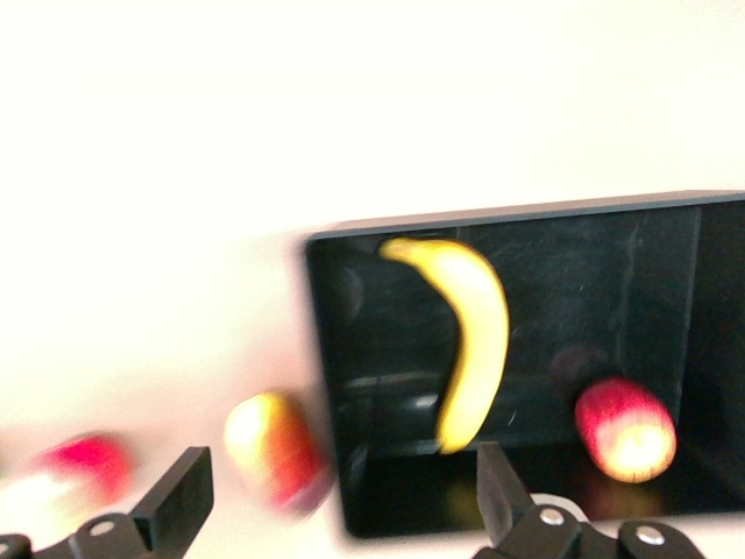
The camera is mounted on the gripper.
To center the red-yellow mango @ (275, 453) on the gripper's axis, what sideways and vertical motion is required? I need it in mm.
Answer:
The alignment correction needed for the red-yellow mango @ (275, 453) in the tool frame is 73 millimetres left and 96 millimetres down.
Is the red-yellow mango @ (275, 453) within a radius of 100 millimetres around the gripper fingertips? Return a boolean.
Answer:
false
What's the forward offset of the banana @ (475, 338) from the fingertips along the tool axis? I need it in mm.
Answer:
Along the tool axis, the banana @ (475, 338) sits beyond the tool tip by 193 millimetres.
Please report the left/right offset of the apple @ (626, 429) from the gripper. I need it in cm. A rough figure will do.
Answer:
The lateral shift required before the jaws line up with the apple @ (626, 429) is 21 centimetres right.
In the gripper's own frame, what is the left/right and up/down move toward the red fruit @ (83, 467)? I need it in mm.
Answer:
To center the red fruit @ (83, 467) on the tool axis, the gripper moves 241 millimetres left and 114 millimetres down.
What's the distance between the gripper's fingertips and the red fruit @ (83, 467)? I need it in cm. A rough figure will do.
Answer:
The Euclidean distance from the gripper fingertips to the red fruit @ (83, 467) is 34 centimetres.
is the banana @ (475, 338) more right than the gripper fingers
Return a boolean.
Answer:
true
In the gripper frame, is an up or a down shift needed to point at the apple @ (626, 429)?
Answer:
To aim directly at the apple @ (626, 429), the end effector must shift, in its own frame, down.
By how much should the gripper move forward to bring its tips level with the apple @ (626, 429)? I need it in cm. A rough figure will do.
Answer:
To be level with the apple @ (626, 429), the gripper must still advance 18 centimetres.
